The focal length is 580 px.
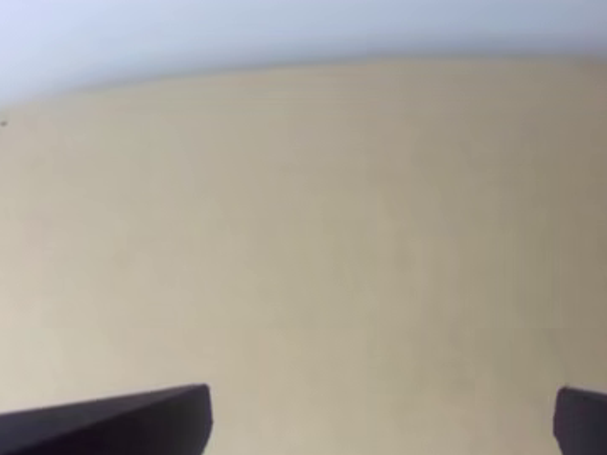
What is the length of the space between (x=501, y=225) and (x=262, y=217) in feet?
0.541

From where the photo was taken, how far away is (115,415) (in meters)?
0.076

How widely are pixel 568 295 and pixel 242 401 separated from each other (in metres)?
0.215

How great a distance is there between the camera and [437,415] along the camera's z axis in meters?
0.299

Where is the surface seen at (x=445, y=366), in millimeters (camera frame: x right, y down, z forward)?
(80, 79, 319)

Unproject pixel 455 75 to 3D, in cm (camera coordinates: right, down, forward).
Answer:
(13.8, -14.2, 51.4)

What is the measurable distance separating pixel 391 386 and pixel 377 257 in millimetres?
91

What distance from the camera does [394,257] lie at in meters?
0.372

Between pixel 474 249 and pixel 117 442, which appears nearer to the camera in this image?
pixel 117 442

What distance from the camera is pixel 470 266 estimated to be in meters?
0.366

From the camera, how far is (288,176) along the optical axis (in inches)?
16.76

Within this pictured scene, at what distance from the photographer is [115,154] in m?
0.452

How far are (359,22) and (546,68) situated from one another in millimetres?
209

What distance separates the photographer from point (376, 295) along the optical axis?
0.354 meters

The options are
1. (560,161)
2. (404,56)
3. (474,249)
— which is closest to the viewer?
(474,249)

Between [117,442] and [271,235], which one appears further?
[271,235]

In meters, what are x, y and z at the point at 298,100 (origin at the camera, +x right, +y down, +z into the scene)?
(-0.006, -0.108, 0.490)

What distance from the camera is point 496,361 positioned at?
0.319 meters

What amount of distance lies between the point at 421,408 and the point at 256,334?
105 mm

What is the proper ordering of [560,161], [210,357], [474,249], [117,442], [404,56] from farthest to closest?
[404,56]
[560,161]
[474,249]
[210,357]
[117,442]

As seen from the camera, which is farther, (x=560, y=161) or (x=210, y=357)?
(x=560, y=161)

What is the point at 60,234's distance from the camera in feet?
1.311

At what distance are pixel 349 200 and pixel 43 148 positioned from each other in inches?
10.58
